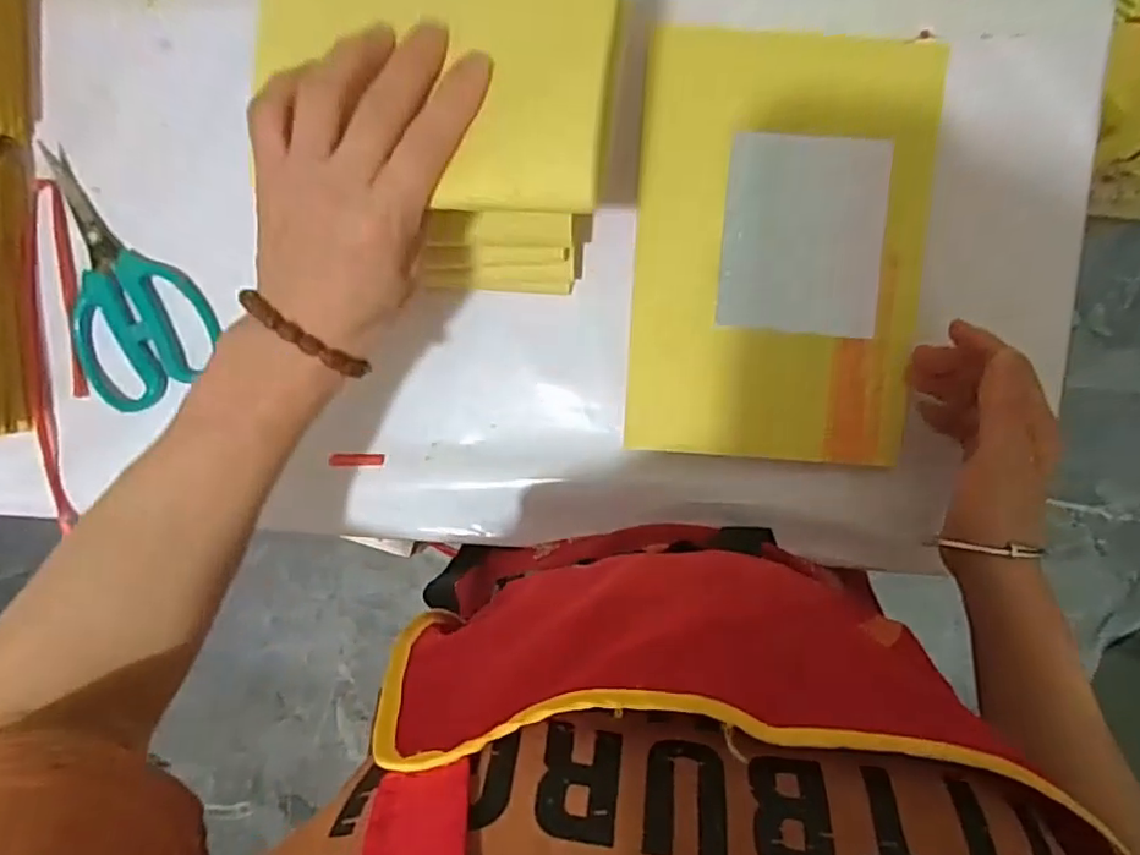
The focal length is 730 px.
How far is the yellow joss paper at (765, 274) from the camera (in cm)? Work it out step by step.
Edge pixels: (798, 31), (768, 460)
Actual size ≈ 23.5 cm
Apparent size = √((798 - 768)² + (460 - 31)²) = 430 px
Depth = focal length × actual size / apparent size = 730 × 23.5 / 430 = 39.9 cm
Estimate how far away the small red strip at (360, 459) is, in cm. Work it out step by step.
Edge pixels: (328, 460), (385, 460)
Actual size ≈ 3.5 cm
Apparent size = 385 - 328 = 57 px
Depth = focal length × actual size / apparent size = 730 × 3.5 / 57 = 44.8 cm
